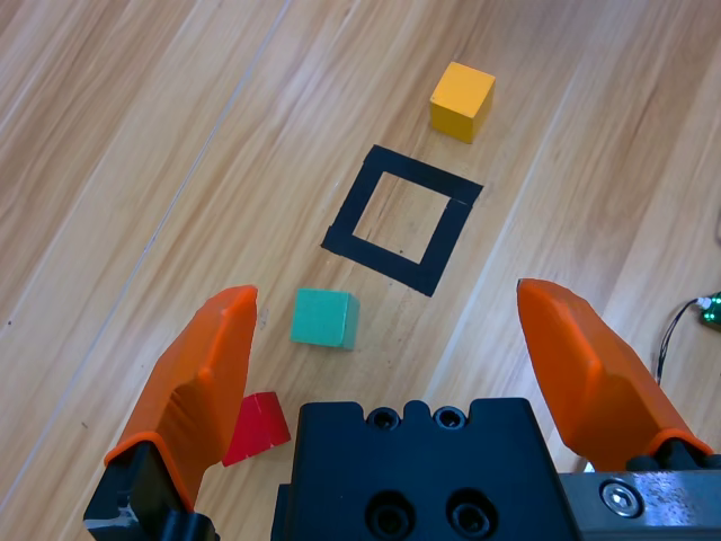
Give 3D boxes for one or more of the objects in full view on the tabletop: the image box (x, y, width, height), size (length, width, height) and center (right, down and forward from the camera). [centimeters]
teal cube: [291, 289, 68, 60], [4.4, 4.0, 4.1], [-2.3, 3.9, 34.0] cm
yellow cube: [430, 62, 66, 81], [4.5, 4.2, 4.1], [8.3, -13.1, 35.8] cm

